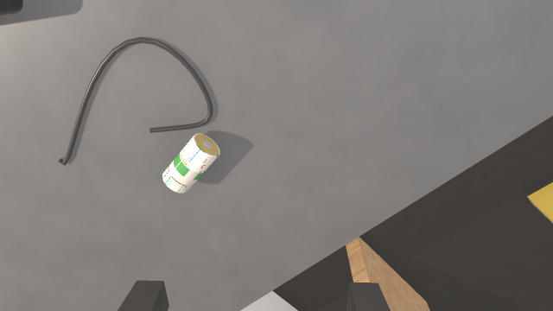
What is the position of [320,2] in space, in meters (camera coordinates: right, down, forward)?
(0.039, -0.137, 0.311)

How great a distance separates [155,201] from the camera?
0.420 m

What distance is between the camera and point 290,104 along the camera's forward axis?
35.7 cm

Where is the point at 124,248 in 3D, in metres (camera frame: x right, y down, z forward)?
(-0.199, 0.122, 0.457)

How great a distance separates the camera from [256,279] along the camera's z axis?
1.570ft

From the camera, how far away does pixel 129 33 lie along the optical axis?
1.076 feet

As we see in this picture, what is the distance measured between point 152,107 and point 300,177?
0.582 feet

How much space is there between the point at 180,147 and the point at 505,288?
1.772m

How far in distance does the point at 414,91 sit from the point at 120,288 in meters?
0.462

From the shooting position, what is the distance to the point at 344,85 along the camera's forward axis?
0.347m

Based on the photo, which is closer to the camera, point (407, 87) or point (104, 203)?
point (407, 87)

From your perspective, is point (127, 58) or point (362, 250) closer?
point (127, 58)

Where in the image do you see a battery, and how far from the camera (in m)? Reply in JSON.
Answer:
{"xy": [191, 163], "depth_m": 0.356}

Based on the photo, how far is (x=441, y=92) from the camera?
1.139 ft

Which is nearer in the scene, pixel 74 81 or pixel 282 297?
pixel 74 81

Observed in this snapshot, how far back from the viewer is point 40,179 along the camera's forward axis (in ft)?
1.342

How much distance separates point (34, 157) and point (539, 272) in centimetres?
190.3

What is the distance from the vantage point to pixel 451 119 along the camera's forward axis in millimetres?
361
